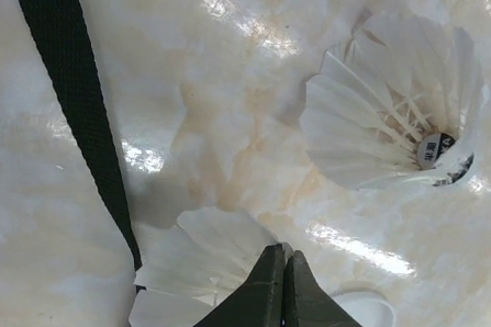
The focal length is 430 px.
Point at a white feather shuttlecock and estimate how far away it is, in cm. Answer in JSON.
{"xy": [401, 85], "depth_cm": 18.0}
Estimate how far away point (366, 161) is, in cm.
17.0
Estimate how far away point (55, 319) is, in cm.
20.0
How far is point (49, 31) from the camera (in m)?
0.130
